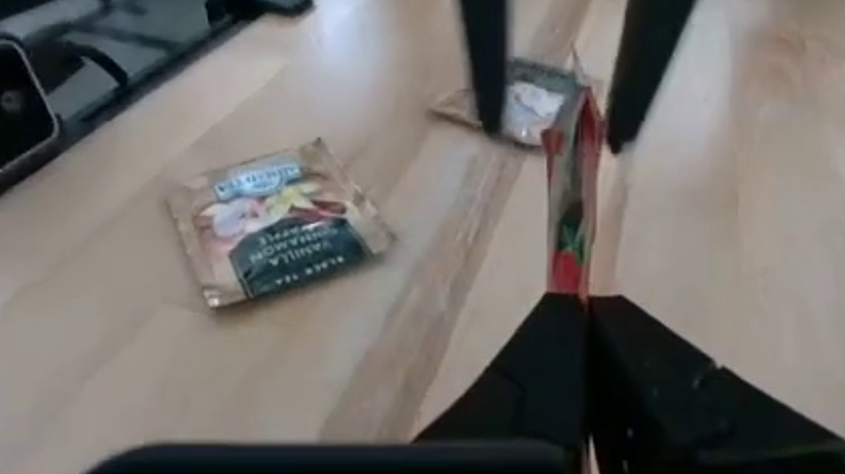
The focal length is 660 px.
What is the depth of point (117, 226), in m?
0.238
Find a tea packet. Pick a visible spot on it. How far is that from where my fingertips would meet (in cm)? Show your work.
Where the fingertips would meet: pixel (580, 309), depth ≈ 10.9 cm
Tea packet: pixel (279, 222), depth ≈ 23.8 cm
Forward = object depth - fingertip depth = 23.8 - 10.9 = 12.9 cm
Right of the fingertips ≈ -9.7 cm
Down from the fingertips ≈ -0.9 cm
Straight-line distance = √(forward² + right² + down²) = √(12.9² + (-9.7)² + (-0.9)²) = 16.2 cm
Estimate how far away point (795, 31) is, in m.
0.435
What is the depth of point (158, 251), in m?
0.229
